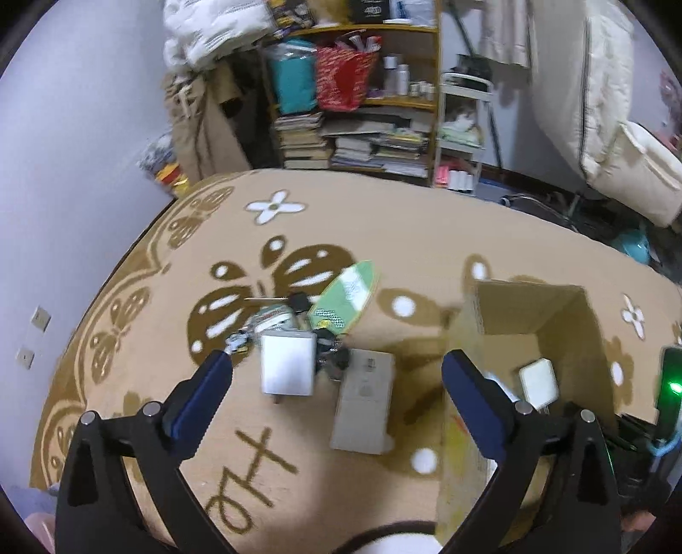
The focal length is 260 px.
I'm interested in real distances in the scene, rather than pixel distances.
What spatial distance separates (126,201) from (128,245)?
0.713 feet

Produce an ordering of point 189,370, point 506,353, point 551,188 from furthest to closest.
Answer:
point 551,188
point 189,370
point 506,353

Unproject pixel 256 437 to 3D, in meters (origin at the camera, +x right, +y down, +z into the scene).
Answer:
(-0.086, 0.170, 0.235)

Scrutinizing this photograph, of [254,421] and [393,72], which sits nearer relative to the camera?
[254,421]

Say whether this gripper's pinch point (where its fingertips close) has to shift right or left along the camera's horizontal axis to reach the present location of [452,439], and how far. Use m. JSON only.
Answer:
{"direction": "right", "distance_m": 0.107}

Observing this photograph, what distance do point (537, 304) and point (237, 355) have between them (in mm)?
343

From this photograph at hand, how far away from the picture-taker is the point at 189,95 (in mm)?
751

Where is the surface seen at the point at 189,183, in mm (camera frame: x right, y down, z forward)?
(-702, -455, 1056)

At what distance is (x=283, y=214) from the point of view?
433mm

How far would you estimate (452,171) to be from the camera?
1021 millimetres

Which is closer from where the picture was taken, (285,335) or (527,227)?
(285,335)

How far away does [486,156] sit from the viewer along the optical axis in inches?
43.70

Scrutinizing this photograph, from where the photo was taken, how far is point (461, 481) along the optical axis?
14.6cm

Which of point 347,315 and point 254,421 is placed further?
point 347,315

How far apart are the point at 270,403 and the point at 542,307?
0.313m

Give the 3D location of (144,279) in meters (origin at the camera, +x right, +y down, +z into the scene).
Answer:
(-0.354, 0.002, 0.389)

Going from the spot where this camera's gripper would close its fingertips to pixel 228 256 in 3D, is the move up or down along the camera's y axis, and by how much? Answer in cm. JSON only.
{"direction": "up", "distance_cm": 6.9}

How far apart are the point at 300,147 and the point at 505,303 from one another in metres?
1.103

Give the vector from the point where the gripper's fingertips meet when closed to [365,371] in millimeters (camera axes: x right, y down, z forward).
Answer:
(29, 62, 129)

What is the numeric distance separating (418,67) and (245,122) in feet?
2.747

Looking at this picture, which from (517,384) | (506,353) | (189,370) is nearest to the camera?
(517,384)

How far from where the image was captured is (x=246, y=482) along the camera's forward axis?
0.668 ft

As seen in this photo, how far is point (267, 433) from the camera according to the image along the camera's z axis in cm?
23.8

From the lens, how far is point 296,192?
0.476 m

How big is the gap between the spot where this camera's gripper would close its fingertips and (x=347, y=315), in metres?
0.174

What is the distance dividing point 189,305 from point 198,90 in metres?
0.977

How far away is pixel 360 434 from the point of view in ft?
0.738
